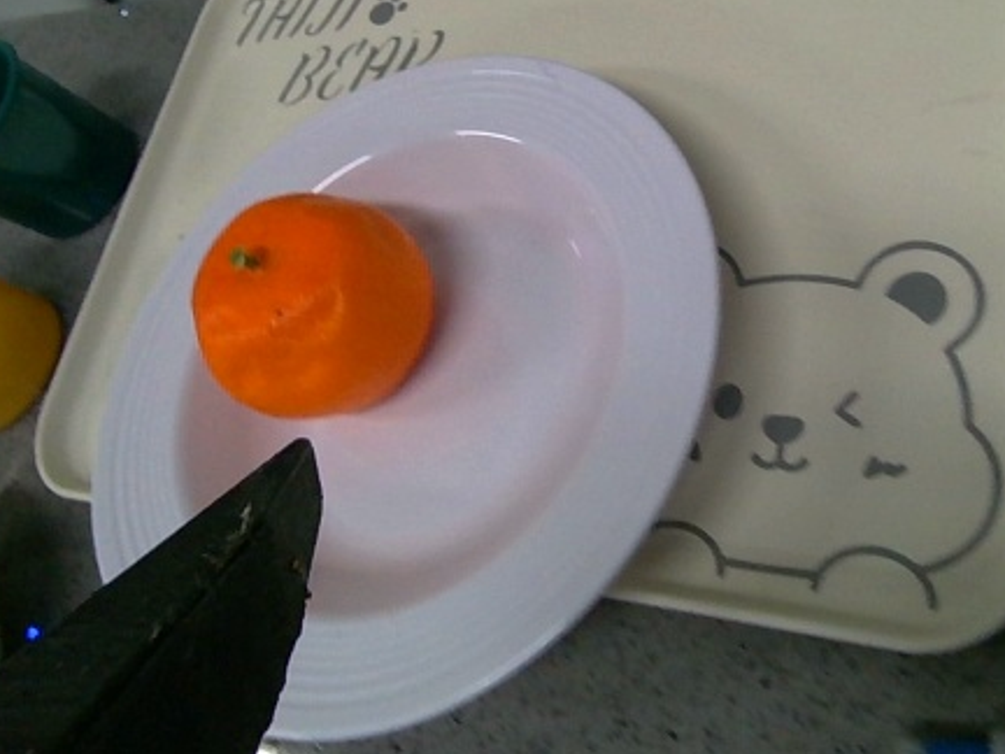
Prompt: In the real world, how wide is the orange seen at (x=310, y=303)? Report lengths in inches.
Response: 3.0

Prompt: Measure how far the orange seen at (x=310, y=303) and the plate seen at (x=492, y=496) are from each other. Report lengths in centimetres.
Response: 8.3

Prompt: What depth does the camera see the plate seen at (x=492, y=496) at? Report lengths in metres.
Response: 0.294

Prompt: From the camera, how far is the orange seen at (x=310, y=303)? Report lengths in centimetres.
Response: 28.0

